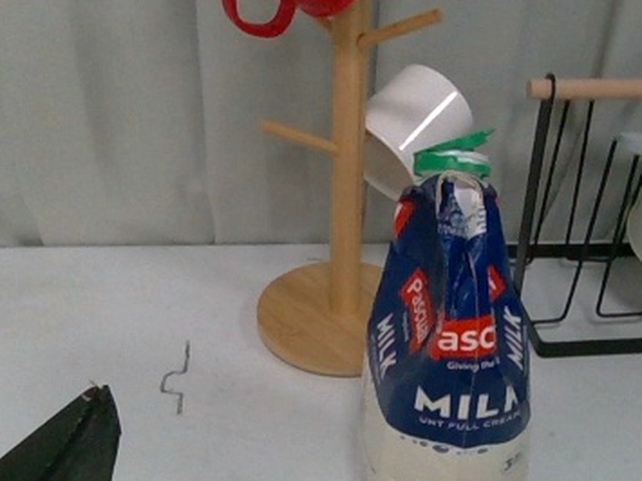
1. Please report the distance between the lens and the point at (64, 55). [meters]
0.494 m
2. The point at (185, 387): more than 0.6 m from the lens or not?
no
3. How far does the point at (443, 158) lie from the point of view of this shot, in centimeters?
27.1 cm
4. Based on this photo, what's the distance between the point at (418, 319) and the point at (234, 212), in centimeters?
33.3 cm
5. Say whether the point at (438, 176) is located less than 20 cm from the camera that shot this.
no
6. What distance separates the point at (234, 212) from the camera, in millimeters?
587 mm
